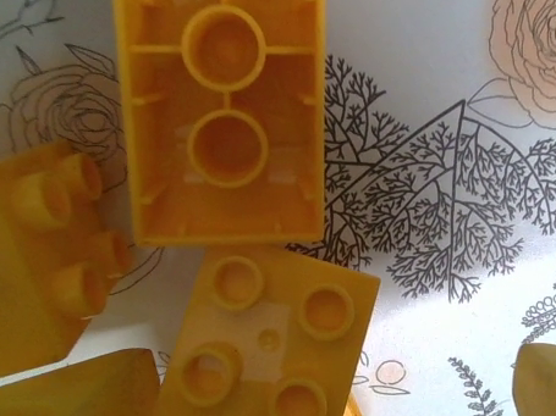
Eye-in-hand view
Ranking the spot at column 372, row 154 and the spot at column 73, row 298 by distance from the camera, which comes out farther? Answer in JSON.
=> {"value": "spot at column 372, row 154"}
Say the depth of the spot at column 146, row 223. (Unit: metres) A rough figure will do. Answer in JSON.
=> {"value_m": 0.08}
Depth of the spot at column 196, row 406 from the viewer, in metres? A rough figure will do. Answer in JSON.
=> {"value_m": 0.08}
Let me know the depth of the spot at column 480, row 300. (Unit: metres) A rough figure will do. Answer in JSON.
=> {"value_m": 0.11}
How far back from the lens is the spot at column 419, row 57, in metres? A rough figure will do. Answer in JSON.
=> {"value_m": 0.10}
How far do you reckon the spot at column 419, row 57 is from the spot at column 73, row 298, in metres? A rough figure will do. Answer in JSON.
=> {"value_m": 0.08}
